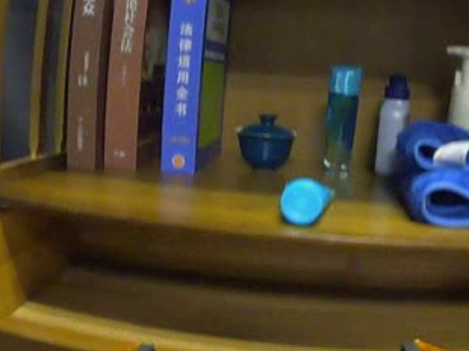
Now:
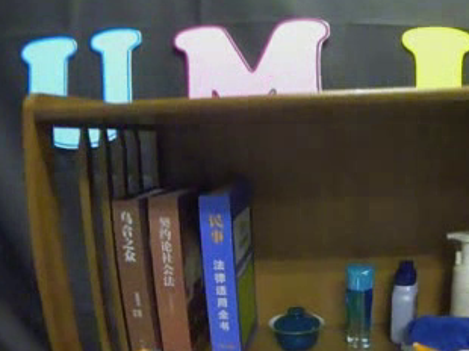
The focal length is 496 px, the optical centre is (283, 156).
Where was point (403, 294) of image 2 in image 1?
[393, 109]
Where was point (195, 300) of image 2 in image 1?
[152, 80]
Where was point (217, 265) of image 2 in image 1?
[184, 30]
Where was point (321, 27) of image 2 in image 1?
out of view
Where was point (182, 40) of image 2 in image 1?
out of view
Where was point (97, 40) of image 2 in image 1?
out of view
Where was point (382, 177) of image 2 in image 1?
out of view
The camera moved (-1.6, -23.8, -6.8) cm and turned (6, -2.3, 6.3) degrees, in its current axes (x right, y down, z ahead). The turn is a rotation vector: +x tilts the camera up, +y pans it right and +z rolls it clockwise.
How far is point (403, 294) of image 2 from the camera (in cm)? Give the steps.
Same point in image 1: (393, 109)
Lens distortion: too large to triangulate
Depth ≈ 63.9 cm
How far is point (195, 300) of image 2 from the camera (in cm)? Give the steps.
Same point in image 1: (152, 80)
Lens distortion: too large to triangulate
Depth ≈ 62.6 cm
